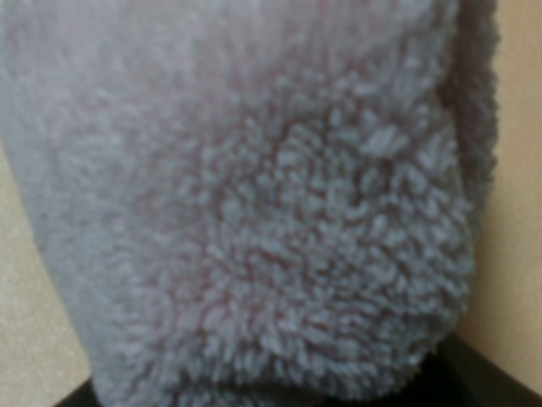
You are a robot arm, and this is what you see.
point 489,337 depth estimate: 14.2 cm
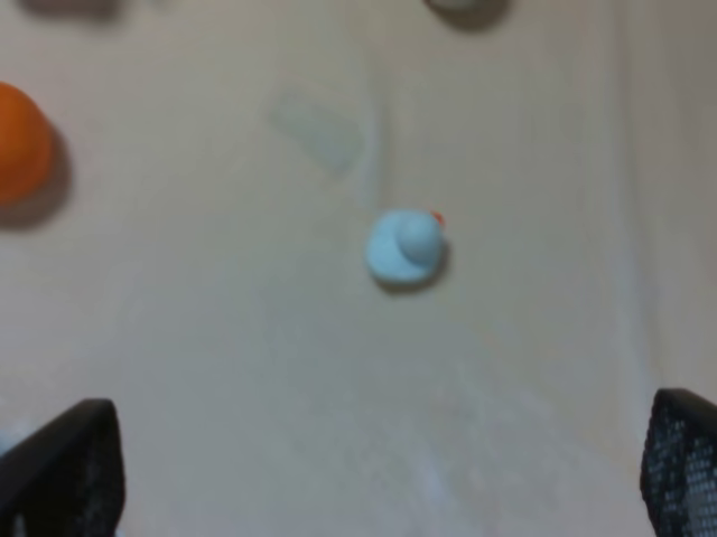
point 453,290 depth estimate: 43.2 cm
